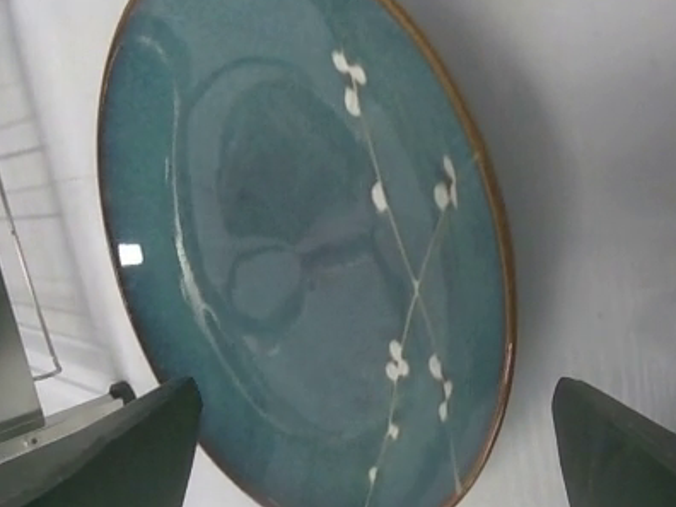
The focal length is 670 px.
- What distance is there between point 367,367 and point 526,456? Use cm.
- About 6.6 cm, straight-line.
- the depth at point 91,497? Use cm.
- I'd estimate 9.6 cm.
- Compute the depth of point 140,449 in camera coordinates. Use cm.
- About 11.5 cm from the camera.
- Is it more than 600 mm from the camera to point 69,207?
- nope
